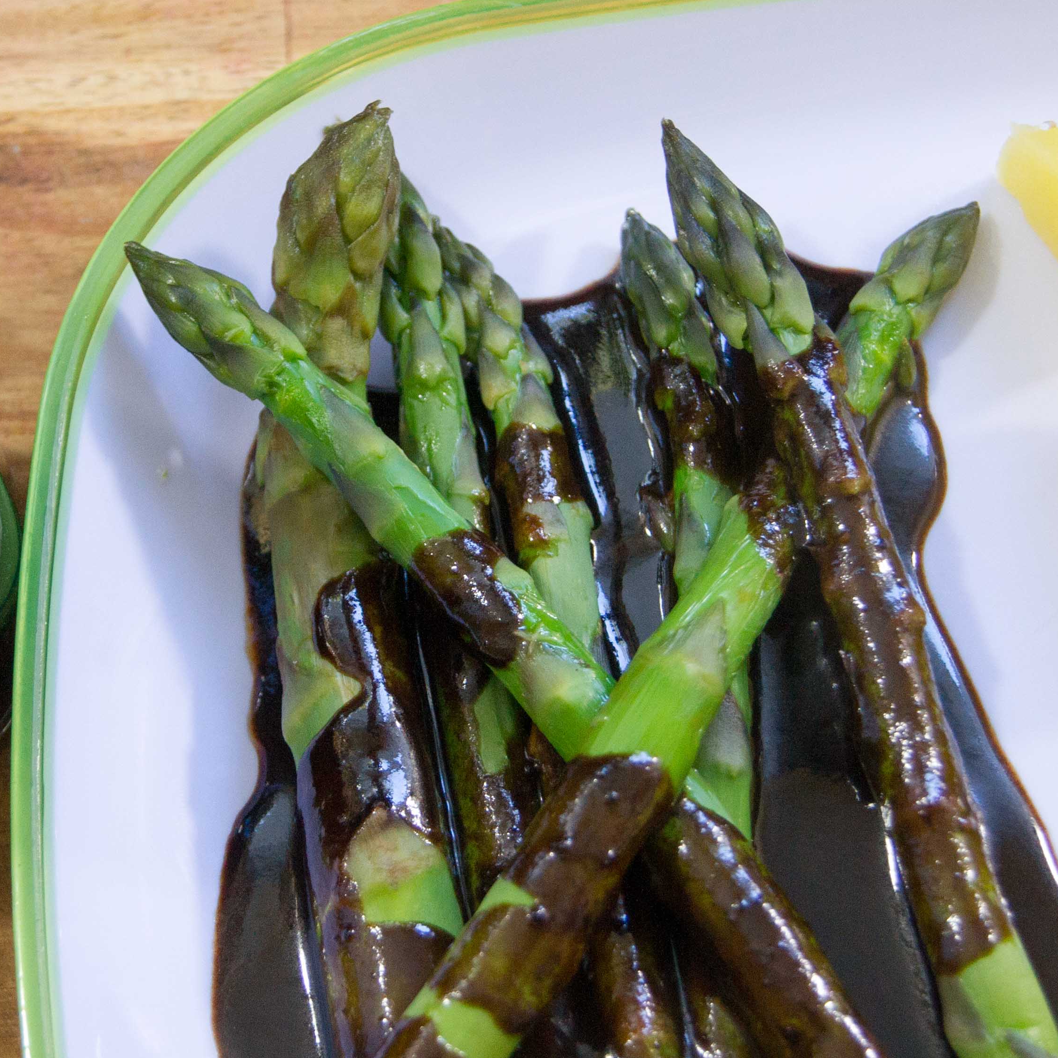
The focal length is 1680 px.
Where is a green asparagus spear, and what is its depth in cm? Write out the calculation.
Location: (460, 476)
Opposite edges: (405, 180), (490, 885)
Size in the image = sqrt((490 - 405)^2 + (885 - 180)^2) = 710 px
Actual size: about 10.2 cm
Depth = focal length * actual size / size in the image = 1680 * 10.2 / 710 = 24.1 cm
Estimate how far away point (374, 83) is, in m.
0.263
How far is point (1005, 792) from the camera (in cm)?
23.0
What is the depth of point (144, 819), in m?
0.227
